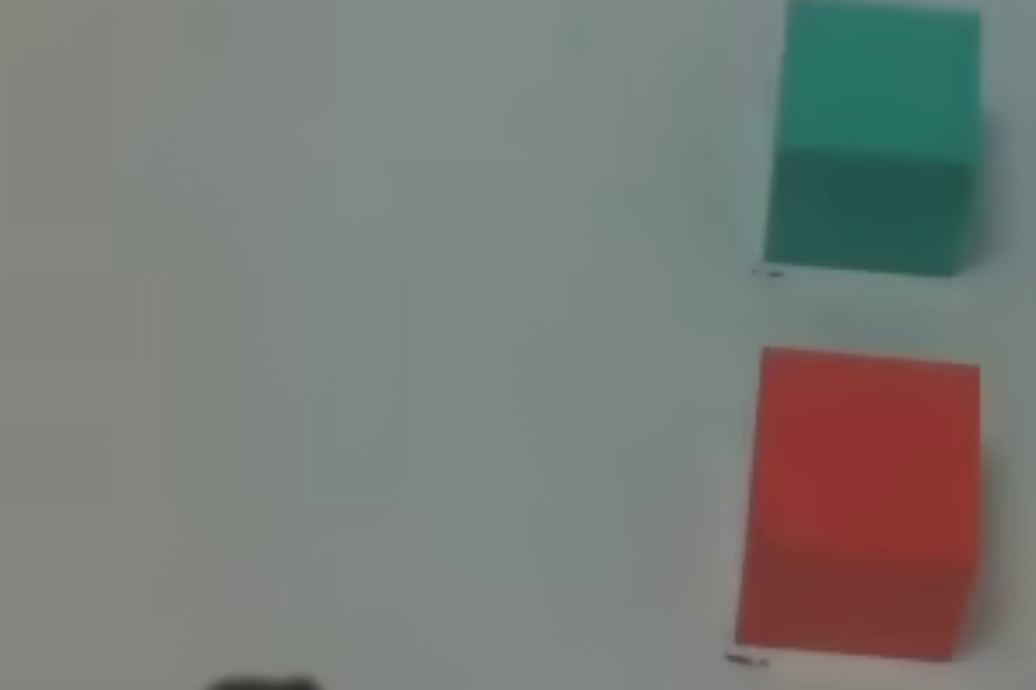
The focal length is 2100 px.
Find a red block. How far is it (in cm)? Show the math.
Pixel: (866, 439)
Opposite edges: (852, 654), (879, 358)
Size in pixels = √((879 - 852)² + (654 - 358)²) = 297 px
Real size ≈ 5.4 cm
Depth = focal length · real size / size in pixels = 2100 · 5.4 / 297 = 38.2 cm
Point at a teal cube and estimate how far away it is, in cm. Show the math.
Pixel: (873, 176)
Opposite edges: (866, 267), (890, 6)
Size in pixels = √((890 - 866)² + (267 - 6)²) = 262 px
Real size ≈ 5.4 cm
Depth = focal length · real size / size in pixels = 2100 · 5.4 / 262 = 43.3 cm
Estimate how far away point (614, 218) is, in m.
0.448
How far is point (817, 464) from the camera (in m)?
0.368
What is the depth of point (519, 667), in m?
0.382
